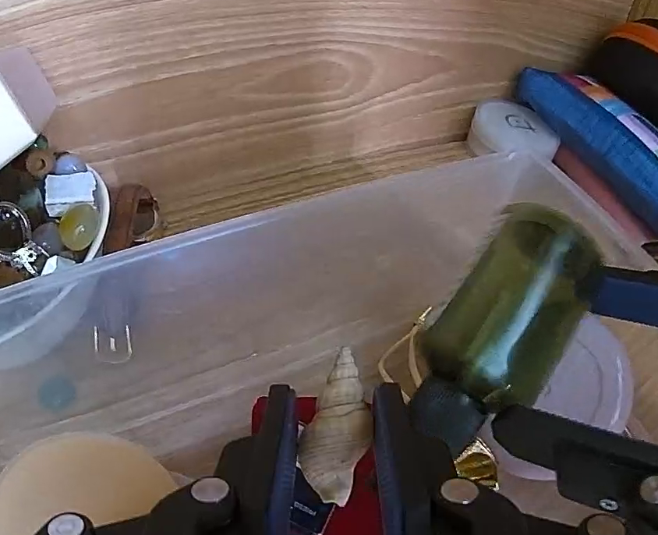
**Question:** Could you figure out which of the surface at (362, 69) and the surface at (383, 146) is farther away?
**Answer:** I'd go with the surface at (383, 146).

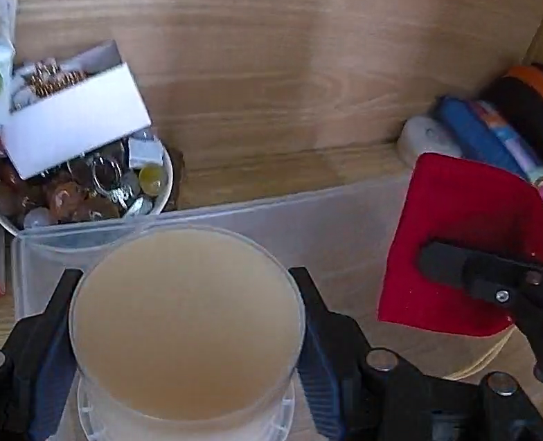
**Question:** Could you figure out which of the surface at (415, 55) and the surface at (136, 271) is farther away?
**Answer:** I'd go with the surface at (415, 55).

